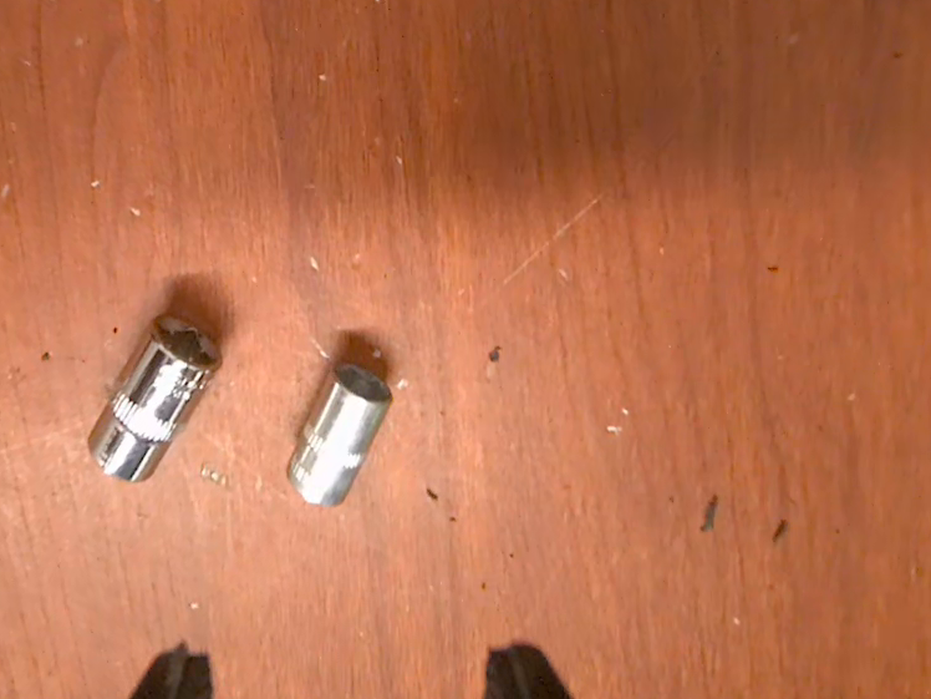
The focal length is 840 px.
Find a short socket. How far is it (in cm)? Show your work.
Position in the image: (357, 396)
Edge pixels: (309, 501), (368, 371)
Size in pixels = √((368 − 309)² + (501 − 371)²) = 143 px
Actual size ≈ 2.8 cm
Depth = focal length × actual size / size in pixels = 840 × 2.8 / 143 = 16.4 cm
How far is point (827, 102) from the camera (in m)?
0.160
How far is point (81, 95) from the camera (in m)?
0.169
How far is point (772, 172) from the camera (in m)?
0.164
